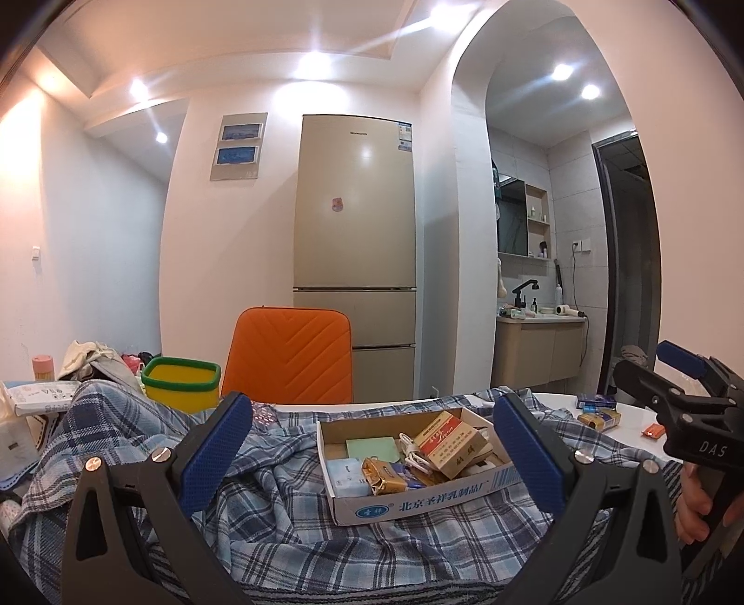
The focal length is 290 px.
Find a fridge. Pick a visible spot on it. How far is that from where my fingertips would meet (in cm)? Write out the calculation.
Where the fingertips would meet: pixel (370, 385), depth ≈ 13.1 cm
Fridge: pixel (355, 215), depth ≈ 115.4 cm
Ahead = object depth - fingertip depth = 115.4 - 13.1 = 102.3 cm
Right of the fingertips ≈ -6.6 cm
Down from the fingertips ≈ -43.5 cm
Total distance = √(ahead² + right² + down²) = √(102.3² + (-6.6)² + (-43.5)²) = 111.4 cm
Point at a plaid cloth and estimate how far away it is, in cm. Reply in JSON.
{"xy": [267, 524], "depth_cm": 21.3}
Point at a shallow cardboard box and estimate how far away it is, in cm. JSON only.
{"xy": [370, 509], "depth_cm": 22.0}
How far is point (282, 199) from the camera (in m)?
1.563
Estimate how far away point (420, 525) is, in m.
0.222
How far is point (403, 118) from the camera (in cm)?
167.7
